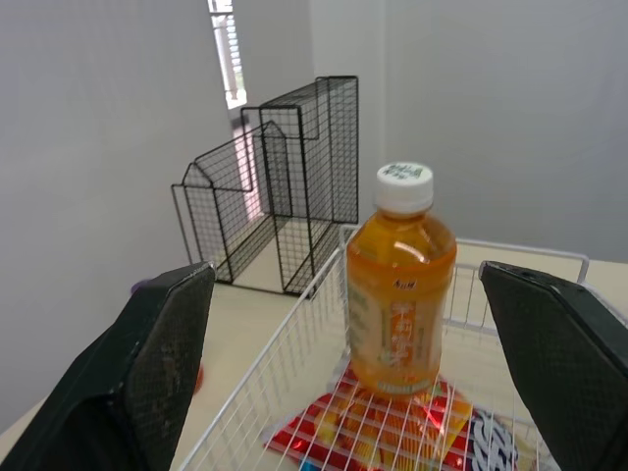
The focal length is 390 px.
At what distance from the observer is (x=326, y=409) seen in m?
0.300

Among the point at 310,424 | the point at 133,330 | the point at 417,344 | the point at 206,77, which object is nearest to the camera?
the point at 133,330

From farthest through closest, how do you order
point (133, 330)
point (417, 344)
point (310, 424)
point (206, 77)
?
point (206, 77), point (310, 424), point (417, 344), point (133, 330)

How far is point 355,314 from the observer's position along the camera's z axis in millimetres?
216

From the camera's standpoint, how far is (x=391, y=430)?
27.4cm

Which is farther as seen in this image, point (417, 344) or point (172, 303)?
point (417, 344)

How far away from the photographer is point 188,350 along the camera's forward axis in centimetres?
8.1

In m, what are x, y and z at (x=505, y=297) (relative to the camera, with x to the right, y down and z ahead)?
(0.045, 0.014, 0.090)

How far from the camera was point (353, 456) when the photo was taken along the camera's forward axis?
0.881 ft

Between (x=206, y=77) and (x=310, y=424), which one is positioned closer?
(x=310, y=424)

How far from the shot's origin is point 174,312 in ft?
0.238

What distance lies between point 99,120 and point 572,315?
73.1 centimetres

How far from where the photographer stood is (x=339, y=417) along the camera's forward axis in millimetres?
292

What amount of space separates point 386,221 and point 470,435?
180mm

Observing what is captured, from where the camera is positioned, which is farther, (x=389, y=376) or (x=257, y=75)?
(x=257, y=75)

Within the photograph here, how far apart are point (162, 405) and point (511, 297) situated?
75 millimetres

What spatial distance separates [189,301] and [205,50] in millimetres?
864

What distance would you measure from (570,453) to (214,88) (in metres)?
0.902

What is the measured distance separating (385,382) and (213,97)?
78.2 cm

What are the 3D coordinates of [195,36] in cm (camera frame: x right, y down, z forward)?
(-24.5, -40.9, 78.7)

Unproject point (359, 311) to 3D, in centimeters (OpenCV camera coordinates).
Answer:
(2.4, 4.1, 21.2)

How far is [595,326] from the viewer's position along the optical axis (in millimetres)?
64

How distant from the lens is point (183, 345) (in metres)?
0.077
